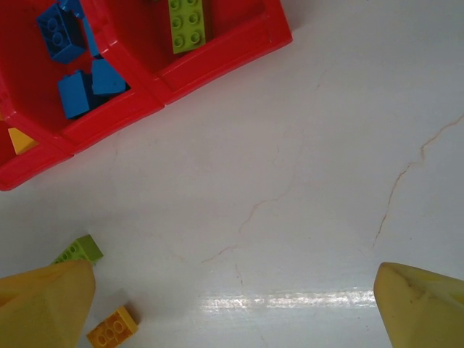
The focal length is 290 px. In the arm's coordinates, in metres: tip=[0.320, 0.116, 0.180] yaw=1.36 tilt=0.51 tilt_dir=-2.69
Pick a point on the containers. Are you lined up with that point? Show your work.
Containers: pixel (116, 116)
Spot straight below the gripper: (295, 200)
Error right in the picture ≈ -0.156 m
Error up in the picture ≈ 0.075 m
Picture right, in the arm's axes = (cos(yaw), sin(yaw)) = (cos(1.36), sin(1.36)) = (0.209, 0.978)
Picture up, in the arm's axes = (-sin(yaw), cos(yaw)) = (-0.978, 0.209)
Move = error right * picture right + error up * picture up = -0.156 * (0.209, 0.978) + 0.075 * (-0.978, 0.209) = (-0.106, -0.137) m
New position = tip + move = (0.320, 0.116) + (-0.106, -0.137) = (0.214, -0.021) m
Distance to move = sqrt((-0.106)^2 + (-0.137)^2) = 0.173 m
Lined up (within 0.02 m)? 0.173 >= 0.02, so no
